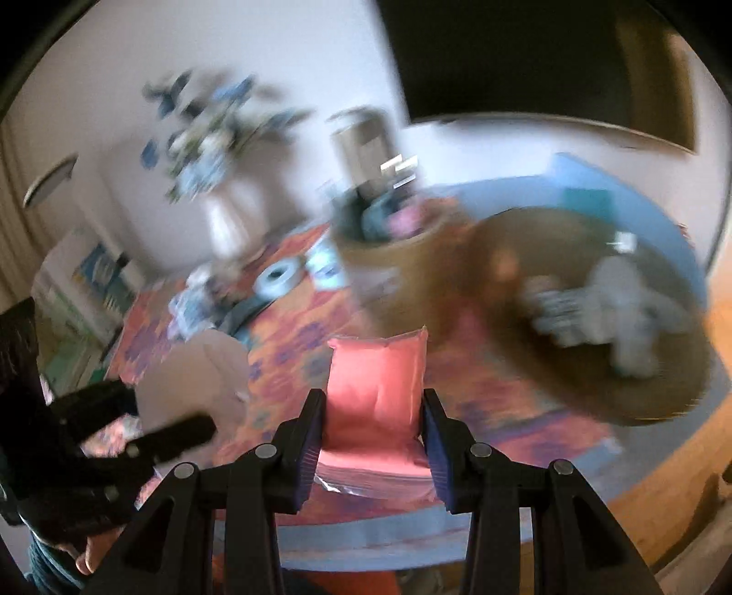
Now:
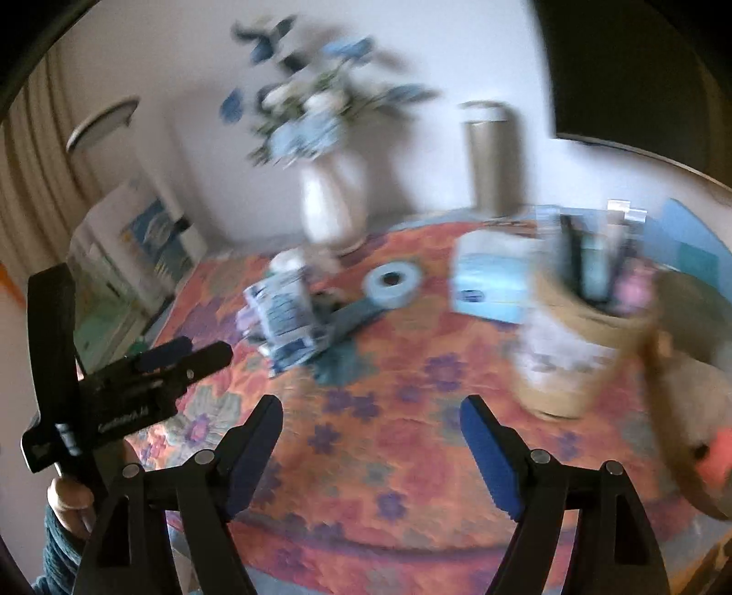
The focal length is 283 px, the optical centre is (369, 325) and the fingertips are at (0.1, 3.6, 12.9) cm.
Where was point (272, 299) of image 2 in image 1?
[186, 304]
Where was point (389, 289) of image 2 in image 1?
[273, 282]
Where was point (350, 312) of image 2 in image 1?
[243, 306]
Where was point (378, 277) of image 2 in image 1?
[266, 275]
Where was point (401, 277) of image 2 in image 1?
[283, 272]
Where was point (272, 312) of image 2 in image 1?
[186, 313]
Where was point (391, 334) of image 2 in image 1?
[274, 316]
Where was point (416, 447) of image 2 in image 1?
[289, 392]
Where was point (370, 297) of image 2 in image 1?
[259, 292]
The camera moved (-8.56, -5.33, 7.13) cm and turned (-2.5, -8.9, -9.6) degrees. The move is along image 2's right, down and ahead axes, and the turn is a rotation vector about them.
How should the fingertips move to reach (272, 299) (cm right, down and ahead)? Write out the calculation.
Match in image 1: (186, 304)
Lens distortion: too large to triangulate
Depth: about 29.3 cm
Right of the camera: about -10.4 cm
Down from the camera: about -2.8 cm
Offset = (right, down, depth) - fingertips = (-10.4, -2.8, 29.3) - (0.1, 3.6, 12.9) = (-10.5, -6.4, 16.4) cm
Is that point where the fingertips would close? no
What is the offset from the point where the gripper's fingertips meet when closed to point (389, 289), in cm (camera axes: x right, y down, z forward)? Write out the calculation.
Match in image 1: (273, 282)
Lens distortion: too large to triangulate
Depth: about 32.2 cm
Right of the camera = (x - centre x) * depth / focal length = (389 - 369) * 32.2 / 283 = 2.3 cm
Down from the camera = (y - centre y) * depth / focal length = (289 - 325) * 32.2 / 283 = -4.1 cm
Offset = (right, down, depth) - fingertips = (2.3, -4.1, 32.2) - (0.1, 3.6, 12.9) = (2.2, -7.7, 19.3) cm
Is that point where the fingertips would close? no
